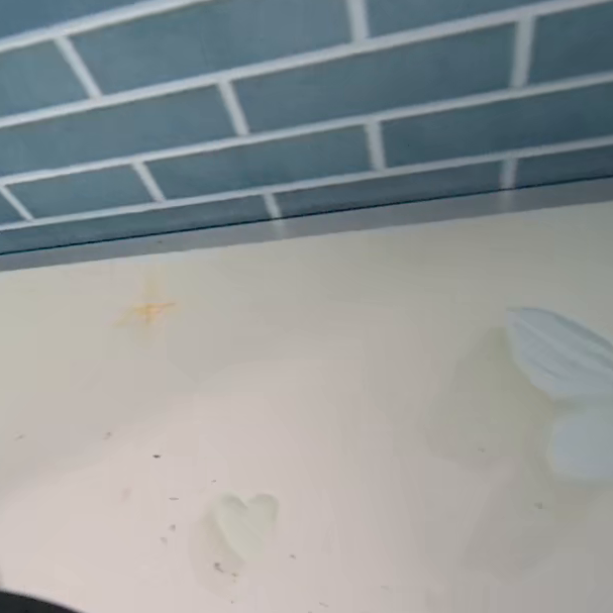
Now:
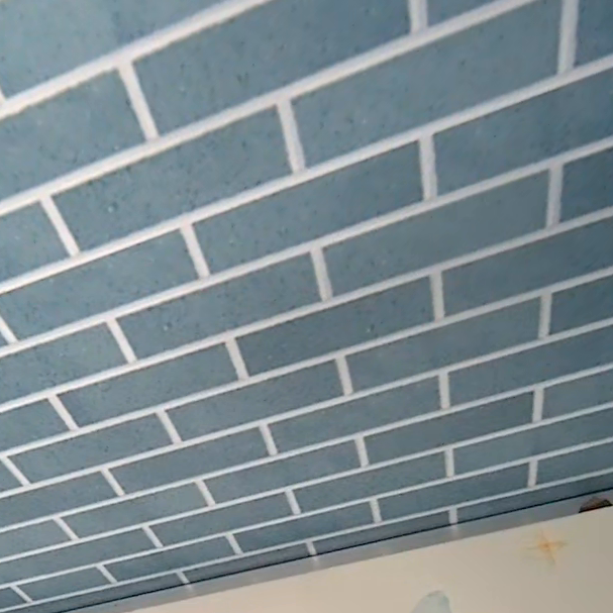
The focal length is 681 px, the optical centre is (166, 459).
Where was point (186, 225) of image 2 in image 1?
out of view
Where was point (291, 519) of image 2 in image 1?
[503, 99]
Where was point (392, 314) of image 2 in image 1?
out of view
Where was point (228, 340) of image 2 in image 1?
out of view
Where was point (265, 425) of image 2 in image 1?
out of view
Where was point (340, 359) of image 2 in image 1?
out of view
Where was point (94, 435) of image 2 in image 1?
out of view
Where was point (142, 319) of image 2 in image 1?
out of view
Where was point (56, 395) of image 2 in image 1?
out of view
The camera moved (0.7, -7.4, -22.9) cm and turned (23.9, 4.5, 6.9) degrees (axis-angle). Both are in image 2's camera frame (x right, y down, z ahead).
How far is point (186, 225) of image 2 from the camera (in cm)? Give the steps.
In image 1: out of view, so can't triangulate
Depth ≈ 36.6 cm
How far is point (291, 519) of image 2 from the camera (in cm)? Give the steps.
In image 1: (503, 99)
Lens distortion: small, but non-square pixels can throw off triangulation
Depth ≈ 58.2 cm
